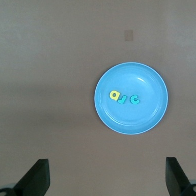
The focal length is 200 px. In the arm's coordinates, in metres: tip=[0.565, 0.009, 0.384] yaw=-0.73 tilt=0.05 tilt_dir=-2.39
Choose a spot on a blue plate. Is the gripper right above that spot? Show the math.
Blue plate: pixel (145, 111)
Spot straight below the gripper: (118, 91)
Gap right in the image ≈ 0.074 m
Gap up in the image ≈ -0.060 m
Image right, in the arm's axes = (cos(yaw), sin(yaw)) = (cos(-0.73), sin(-0.73)) = (0.745, -0.667)
Image up, in the arm's axes = (-sin(yaw), cos(yaw)) = (0.667, 0.745)
Move = gap right · image right + gap up · image up = 0.074 · (0.745, -0.667) + (-0.060) · (0.667, 0.745) = (0.015, -0.094) m
Target = tip + move = (0.565, 0.009) + (0.015, -0.094) = (0.580, -0.085) m
Distance to move = √(0.015² + (-0.094)²) = 0.095 m
Lined up (within 0.02 m)? 0.095 ≥ 0.02, so no
